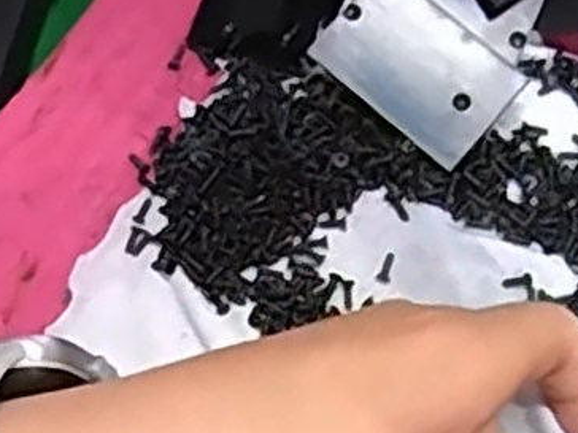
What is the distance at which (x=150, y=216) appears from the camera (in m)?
0.30

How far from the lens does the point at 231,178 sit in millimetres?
296

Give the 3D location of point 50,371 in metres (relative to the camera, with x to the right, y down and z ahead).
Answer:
(-0.053, 0.034, 0.225)

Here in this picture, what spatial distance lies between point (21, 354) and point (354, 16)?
0.15m

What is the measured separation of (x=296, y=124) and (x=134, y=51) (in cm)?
6.3

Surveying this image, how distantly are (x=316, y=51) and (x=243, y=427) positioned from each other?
14.0cm

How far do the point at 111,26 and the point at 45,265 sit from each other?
0.09 metres

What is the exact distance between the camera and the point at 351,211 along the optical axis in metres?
0.30

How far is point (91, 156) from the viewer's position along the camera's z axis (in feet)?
1.03

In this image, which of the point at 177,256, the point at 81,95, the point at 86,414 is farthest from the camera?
the point at 81,95

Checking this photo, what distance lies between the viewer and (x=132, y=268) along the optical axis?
0.967ft

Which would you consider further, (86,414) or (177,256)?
(177,256)

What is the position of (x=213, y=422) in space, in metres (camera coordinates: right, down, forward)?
(-0.015, 0.040, 0.201)

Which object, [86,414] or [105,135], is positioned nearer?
[86,414]

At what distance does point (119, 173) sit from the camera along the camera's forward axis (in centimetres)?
31.0

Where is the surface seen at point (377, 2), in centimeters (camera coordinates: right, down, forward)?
(2.6, -6.3, 30.5)

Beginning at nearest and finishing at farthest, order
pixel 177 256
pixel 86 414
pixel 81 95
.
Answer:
pixel 86 414 → pixel 177 256 → pixel 81 95

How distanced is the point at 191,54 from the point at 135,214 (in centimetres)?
5.8

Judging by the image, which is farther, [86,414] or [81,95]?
[81,95]

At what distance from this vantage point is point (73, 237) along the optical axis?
0.30m

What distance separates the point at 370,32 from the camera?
0.30 m

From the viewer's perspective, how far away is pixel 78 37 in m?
0.33

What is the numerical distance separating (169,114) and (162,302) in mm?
62
